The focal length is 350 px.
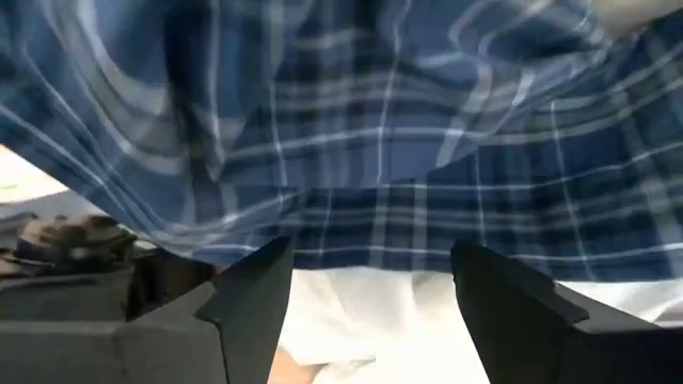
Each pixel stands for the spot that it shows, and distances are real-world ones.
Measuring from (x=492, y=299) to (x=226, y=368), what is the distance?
0.06 m

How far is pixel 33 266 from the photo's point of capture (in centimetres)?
14.2

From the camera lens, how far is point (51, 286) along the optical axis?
0.427ft

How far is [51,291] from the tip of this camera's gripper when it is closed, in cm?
12.2

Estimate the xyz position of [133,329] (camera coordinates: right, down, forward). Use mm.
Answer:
(-24, 15, 39)

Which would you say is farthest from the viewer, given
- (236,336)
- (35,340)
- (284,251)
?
(284,251)

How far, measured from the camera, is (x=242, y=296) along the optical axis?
68 millimetres

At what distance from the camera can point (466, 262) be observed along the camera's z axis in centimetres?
9.3

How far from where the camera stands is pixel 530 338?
2.65 inches

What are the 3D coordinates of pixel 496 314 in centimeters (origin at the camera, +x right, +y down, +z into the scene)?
(3.5, 2.8, 7.9)

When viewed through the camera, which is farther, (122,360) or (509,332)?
(509,332)

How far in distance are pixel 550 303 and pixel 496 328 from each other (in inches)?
0.74

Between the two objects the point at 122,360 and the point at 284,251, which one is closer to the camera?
the point at 122,360

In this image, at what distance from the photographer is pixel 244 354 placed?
69 mm

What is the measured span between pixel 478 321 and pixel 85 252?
163mm

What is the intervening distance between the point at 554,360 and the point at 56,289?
16.2cm

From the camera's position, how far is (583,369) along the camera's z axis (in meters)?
0.06

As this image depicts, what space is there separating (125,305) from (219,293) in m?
0.12

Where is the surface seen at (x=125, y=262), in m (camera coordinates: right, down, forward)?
(-0.109, 0.034, 0.171)

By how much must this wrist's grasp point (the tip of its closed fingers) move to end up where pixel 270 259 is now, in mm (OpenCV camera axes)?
(-28, -3, -24)

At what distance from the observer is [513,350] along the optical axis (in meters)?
0.07

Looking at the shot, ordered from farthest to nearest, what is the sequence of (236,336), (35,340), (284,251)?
(284,251) > (236,336) > (35,340)

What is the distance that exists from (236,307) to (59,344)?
0.03 meters

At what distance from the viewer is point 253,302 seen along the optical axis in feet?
0.24

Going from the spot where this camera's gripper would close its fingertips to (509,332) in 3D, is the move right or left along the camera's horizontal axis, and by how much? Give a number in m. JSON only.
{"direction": "right", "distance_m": 0.026}
